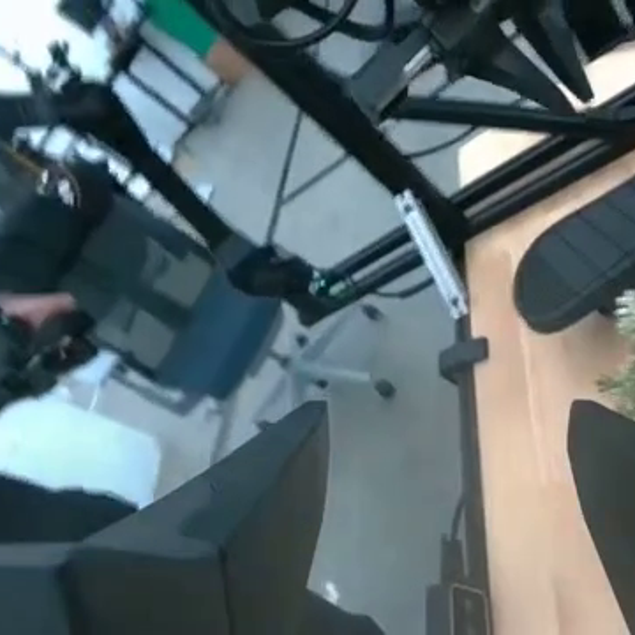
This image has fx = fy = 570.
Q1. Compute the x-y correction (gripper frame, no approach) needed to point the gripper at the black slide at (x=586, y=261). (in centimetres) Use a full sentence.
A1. To center the black slide at (x=586, y=261) on the tool axis, the gripper moves 13.9 centimetres right and 6.2 centimetres down.

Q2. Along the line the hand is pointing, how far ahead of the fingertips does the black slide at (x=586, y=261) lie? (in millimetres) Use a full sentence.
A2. The fingertips would come level with the black slide at (x=586, y=261) after a forward move of 355 millimetres.

